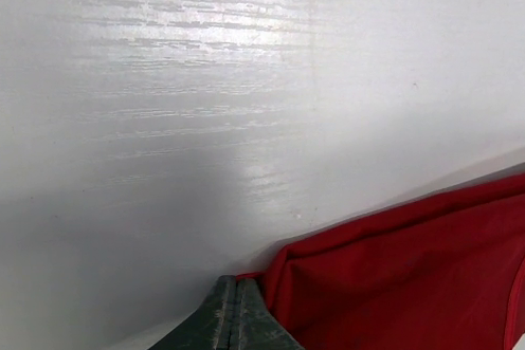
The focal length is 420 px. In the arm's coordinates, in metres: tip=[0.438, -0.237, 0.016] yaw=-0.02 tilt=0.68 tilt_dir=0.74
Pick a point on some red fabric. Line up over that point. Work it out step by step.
Red fabric: at (433, 277)
Where the gripper would land: (237, 283)
Offset right in the image ~ 0.111 m
Offset up in the image ~ -0.029 m
Image right, in the arm's axes = (cos(yaw), sin(yaw)) = (cos(-0.02), sin(-0.02)) = (1.000, -0.020)
Image up, in the arm's axes = (-sin(yaw), cos(yaw)) = (0.020, 1.000)
Move = offset right * image right + offset up * image up = 0.111 * (1.000, -0.020) + (-0.029) * (0.020, 1.000) = (0.110, -0.031) m
New position = tip + move = (0.438, -0.237) + (0.110, -0.031) = (0.548, -0.268) m
Length of the move = sqrt(0.110**2 + (-0.031)**2) = 0.114 m
Lined up to begin with (within 0.02 m)? 0.114 >= 0.02, so no
